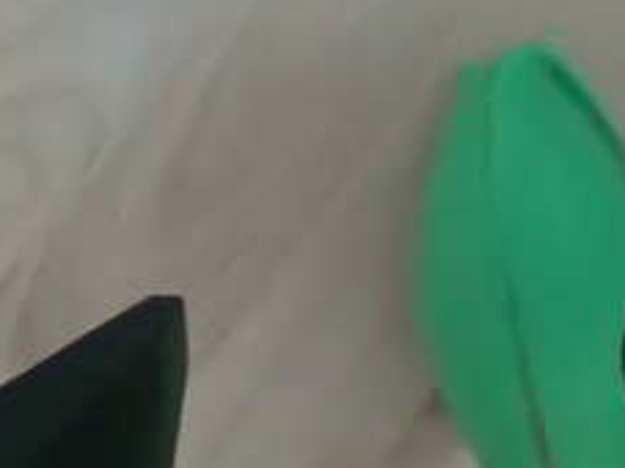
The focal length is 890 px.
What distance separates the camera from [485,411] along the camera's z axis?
7.02 inches

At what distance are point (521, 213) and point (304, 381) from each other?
68 millimetres

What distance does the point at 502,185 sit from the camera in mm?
171

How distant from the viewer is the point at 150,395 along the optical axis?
0.092m

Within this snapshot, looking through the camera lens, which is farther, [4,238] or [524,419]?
[4,238]

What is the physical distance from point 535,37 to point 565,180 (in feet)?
0.138

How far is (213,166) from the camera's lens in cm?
19.8

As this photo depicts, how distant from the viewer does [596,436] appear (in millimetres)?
172

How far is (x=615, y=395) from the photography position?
174mm

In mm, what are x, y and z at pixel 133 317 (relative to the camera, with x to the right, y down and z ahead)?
(-20, 9, 101)

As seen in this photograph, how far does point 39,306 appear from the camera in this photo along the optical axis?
20.0cm

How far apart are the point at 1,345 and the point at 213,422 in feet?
0.165

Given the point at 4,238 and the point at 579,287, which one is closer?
the point at 579,287

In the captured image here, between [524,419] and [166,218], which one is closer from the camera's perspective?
[524,419]

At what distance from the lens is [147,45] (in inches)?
7.57

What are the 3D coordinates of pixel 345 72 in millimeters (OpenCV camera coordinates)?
(7, -36, 197)

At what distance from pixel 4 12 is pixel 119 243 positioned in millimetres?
55

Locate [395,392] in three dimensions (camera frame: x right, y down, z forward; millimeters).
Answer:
(19, 37, 210)

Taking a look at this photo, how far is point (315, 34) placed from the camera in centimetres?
19.5

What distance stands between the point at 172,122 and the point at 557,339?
0.305ft
